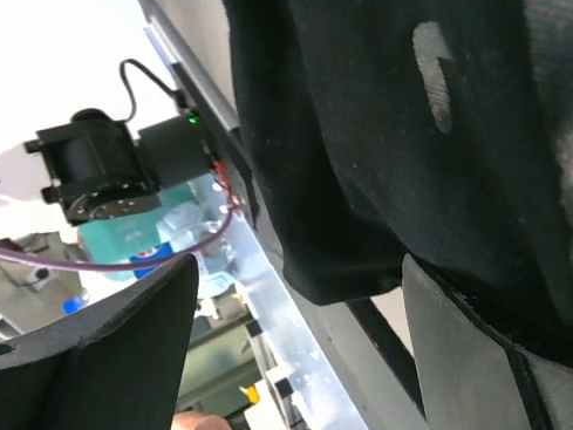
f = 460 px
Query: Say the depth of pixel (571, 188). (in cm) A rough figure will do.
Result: 7 cm
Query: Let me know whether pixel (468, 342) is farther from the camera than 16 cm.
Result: no
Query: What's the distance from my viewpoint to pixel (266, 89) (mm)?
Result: 140 mm
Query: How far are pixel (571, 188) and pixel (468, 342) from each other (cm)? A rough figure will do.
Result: 4 cm
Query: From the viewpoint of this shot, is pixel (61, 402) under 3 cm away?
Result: no
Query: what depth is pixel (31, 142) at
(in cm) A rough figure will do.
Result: 38 cm
